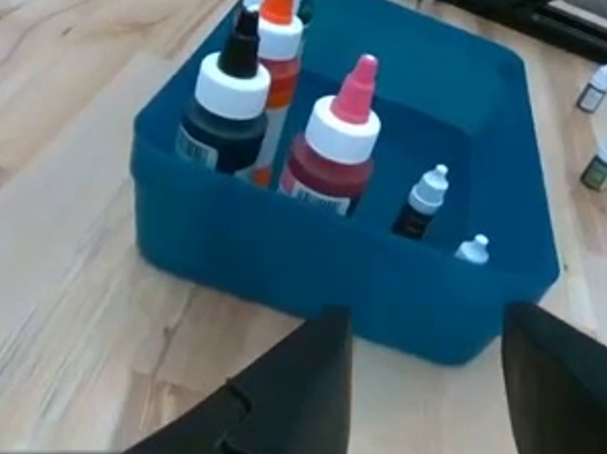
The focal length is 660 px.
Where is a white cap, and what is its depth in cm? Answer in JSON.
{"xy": [231, 94], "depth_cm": 25.3}
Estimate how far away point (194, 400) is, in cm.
25.6
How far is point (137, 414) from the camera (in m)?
0.243
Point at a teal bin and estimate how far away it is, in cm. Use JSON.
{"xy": [243, 241], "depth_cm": 27.7}
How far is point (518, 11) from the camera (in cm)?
72.7
